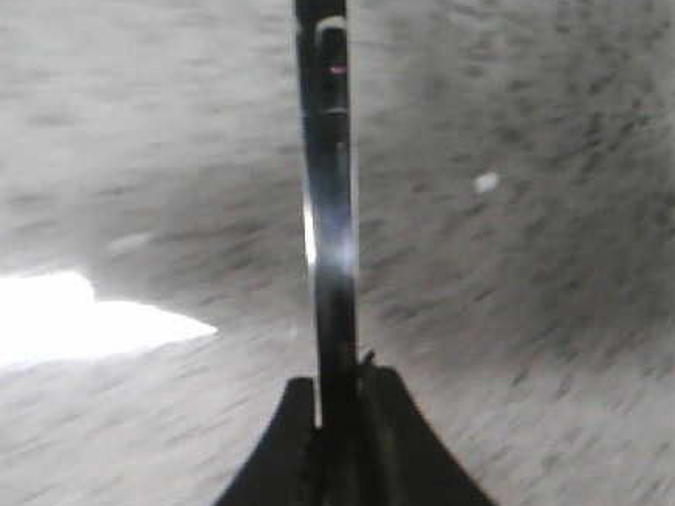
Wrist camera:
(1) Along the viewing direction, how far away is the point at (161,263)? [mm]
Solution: I'd estimate 152 mm.
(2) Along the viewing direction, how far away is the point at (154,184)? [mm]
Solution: I'd estimate 148 mm.
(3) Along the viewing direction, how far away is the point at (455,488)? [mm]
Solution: I'd estimate 82 mm.
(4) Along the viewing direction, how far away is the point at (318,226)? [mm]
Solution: I'd estimate 95 mm.
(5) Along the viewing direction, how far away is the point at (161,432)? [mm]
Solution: I'd estimate 161 mm.
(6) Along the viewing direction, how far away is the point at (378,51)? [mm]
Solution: I'd estimate 143 mm.
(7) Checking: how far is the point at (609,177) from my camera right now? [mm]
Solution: The point at (609,177) sits about 152 mm away.
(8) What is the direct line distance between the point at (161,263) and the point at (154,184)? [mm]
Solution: Just about 16 mm.
